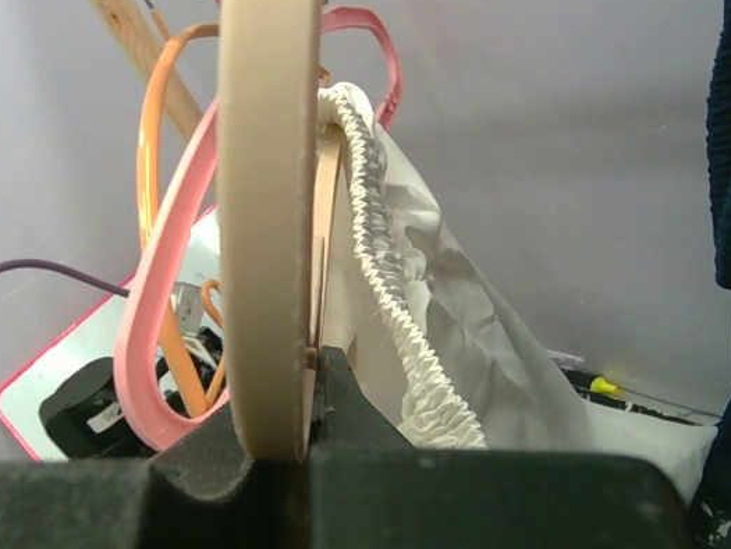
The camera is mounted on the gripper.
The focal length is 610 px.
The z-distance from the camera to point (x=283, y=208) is 6.1 centimeters.
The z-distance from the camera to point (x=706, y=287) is 50.0 centimeters.
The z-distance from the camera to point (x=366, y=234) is 19.3 centimeters.
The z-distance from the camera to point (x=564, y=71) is 46.4 centimeters.
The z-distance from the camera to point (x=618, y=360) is 62.5 centimeters.
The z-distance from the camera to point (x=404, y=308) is 19.2 centimeters.
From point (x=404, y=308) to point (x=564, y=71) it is 34.6 centimeters.
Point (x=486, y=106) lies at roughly 53.6 centimeters from the camera.
